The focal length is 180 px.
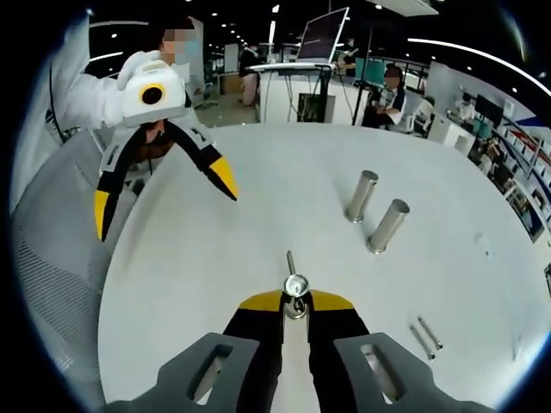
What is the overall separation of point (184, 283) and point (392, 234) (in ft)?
0.691

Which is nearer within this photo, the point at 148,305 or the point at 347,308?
the point at 347,308

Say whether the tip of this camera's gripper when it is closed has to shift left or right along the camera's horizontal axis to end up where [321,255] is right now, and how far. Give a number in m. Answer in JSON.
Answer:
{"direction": "right", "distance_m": 0.032}

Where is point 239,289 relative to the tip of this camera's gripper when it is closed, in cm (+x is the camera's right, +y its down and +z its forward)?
(-4.6, 0.9, 2.5)

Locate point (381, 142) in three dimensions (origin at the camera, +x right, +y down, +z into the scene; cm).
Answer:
(25.2, -18.1, 41.3)

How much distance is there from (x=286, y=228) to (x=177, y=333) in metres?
0.159

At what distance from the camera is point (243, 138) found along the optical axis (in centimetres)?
37.2

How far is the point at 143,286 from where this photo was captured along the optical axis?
13.6 cm

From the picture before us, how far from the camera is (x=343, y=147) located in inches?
14.21

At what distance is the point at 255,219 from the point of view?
0.211 metres

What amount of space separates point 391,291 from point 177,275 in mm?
215

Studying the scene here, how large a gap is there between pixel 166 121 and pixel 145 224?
13.6cm

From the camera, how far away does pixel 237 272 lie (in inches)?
6.40

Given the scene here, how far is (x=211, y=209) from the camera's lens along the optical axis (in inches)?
8.61

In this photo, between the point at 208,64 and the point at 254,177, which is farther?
the point at 208,64

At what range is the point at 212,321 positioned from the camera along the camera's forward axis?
0.413 ft

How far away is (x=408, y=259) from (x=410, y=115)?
94.99 inches

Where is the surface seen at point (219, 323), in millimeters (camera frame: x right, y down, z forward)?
(-57, 95, 126)

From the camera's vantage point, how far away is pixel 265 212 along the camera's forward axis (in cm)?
21.9

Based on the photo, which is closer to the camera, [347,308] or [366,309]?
[347,308]

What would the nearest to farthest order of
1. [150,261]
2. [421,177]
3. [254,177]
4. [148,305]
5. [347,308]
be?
[347,308] < [148,305] < [150,261] < [254,177] < [421,177]

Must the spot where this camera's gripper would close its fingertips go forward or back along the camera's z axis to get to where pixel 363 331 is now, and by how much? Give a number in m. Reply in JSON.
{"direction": "back", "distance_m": 0.066}

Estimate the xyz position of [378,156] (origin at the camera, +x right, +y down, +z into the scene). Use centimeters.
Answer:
(20.0, -11.9, 35.0)

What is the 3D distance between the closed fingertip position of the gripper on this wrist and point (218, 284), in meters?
0.072

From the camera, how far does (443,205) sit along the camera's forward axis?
249 mm

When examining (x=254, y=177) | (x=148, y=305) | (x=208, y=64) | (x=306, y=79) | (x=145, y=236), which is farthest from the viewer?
(x=208, y=64)

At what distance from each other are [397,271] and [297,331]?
0.123 m
